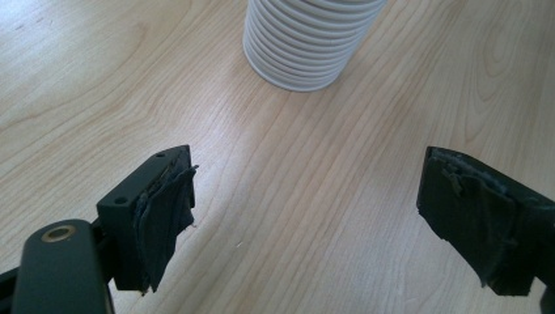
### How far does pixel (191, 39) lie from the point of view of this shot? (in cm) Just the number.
18.4

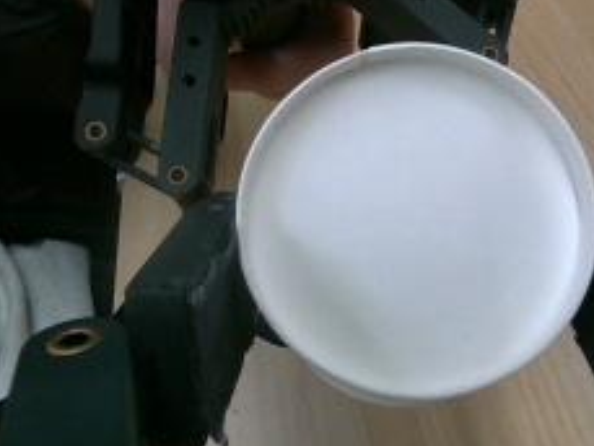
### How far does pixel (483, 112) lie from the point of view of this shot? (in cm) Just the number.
8.5

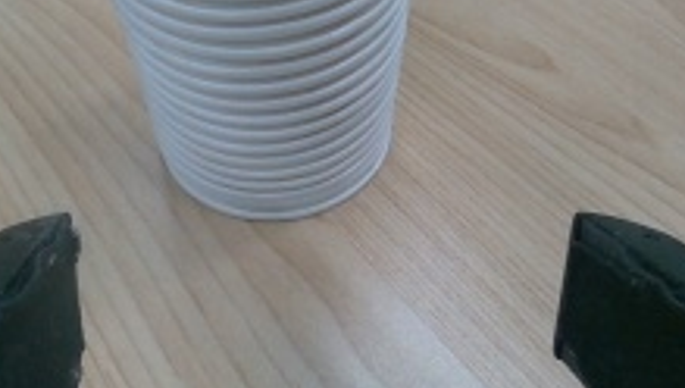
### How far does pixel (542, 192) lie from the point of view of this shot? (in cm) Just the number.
20.4

